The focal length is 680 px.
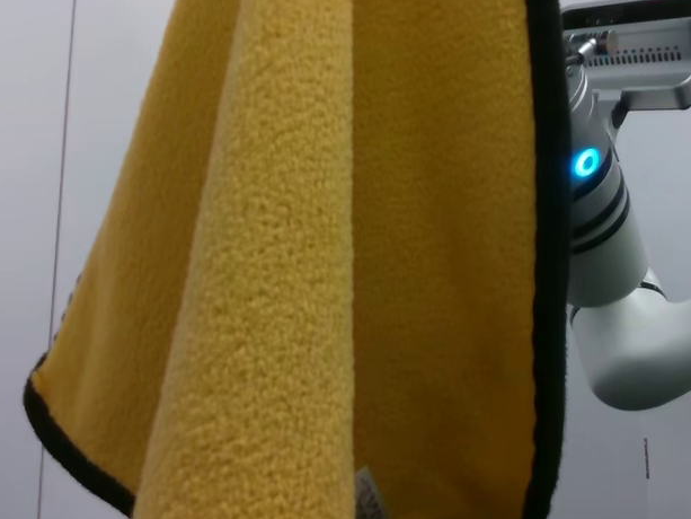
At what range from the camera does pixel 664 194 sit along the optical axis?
3.181 feet

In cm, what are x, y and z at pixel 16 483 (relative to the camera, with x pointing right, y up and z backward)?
(-23.0, -15.7, -48.3)

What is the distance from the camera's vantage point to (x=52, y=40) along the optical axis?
1.943ft

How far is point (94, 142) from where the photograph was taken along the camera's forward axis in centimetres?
61.8

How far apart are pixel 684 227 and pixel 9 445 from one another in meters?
0.874

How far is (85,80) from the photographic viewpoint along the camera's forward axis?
2.029 ft

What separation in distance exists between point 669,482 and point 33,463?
23.63 inches

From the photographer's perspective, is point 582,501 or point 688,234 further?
point 688,234

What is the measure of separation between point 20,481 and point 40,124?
0.278m

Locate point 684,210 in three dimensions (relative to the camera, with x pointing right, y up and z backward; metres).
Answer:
(0.473, 0.068, -0.971)

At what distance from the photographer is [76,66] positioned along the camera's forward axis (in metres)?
0.610

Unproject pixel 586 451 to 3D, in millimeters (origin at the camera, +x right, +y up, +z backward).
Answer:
(237, -190, -683)

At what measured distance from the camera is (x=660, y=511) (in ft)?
2.306

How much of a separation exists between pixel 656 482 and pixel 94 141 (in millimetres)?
642

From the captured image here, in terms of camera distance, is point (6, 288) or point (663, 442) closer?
point (6, 288)

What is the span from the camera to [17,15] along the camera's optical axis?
1.830 feet

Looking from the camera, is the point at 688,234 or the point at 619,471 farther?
the point at 688,234

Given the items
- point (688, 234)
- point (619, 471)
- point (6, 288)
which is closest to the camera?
point (6, 288)

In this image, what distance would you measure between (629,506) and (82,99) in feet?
2.132

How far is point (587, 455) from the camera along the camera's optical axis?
2.239 feet

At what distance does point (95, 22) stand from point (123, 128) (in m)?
0.100

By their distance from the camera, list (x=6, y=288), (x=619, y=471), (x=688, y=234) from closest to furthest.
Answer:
1. (x=6, y=288)
2. (x=619, y=471)
3. (x=688, y=234)

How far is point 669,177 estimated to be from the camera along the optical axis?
3.196 ft
